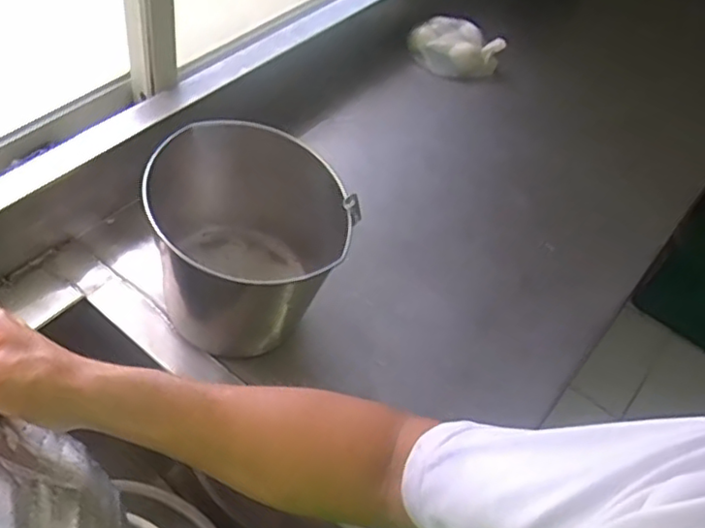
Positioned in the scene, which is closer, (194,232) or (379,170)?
(194,232)

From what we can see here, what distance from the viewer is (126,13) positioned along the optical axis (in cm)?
82.1

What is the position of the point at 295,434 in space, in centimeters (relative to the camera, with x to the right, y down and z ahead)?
(-4.1, 11.9, 43.3)

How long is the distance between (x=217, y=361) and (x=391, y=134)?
506mm

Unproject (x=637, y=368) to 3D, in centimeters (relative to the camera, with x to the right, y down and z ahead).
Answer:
(85.7, 32.6, 208.9)

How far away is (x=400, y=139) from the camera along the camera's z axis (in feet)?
3.45

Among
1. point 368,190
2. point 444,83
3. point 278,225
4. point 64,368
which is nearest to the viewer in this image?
point 64,368

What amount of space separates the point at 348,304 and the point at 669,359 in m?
1.61

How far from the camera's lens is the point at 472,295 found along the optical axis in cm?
93.7

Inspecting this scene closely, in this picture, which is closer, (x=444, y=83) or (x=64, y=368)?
(x=64, y=368)

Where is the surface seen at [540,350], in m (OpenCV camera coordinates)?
(0.248, 0.118, 0.902)

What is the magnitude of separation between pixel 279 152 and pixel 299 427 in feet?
1.22

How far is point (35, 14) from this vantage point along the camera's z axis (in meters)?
0.81

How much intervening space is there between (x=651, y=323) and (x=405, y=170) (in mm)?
1349

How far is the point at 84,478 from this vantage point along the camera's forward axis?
0.44m

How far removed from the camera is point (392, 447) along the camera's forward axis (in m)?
0.44

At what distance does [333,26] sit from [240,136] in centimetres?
42.7

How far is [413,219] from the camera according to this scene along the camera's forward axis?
94.8cm

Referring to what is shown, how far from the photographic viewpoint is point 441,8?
1.22 metres

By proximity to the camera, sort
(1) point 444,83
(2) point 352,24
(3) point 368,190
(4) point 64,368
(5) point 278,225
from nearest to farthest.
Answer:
(4) point 64,368
(5) point 278,225
(3) point 368,190
(2) point 352,24
(1) point 444,83

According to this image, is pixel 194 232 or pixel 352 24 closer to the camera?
pixel 194 232

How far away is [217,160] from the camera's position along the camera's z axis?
2.345 ft

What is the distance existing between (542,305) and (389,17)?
1.839ft
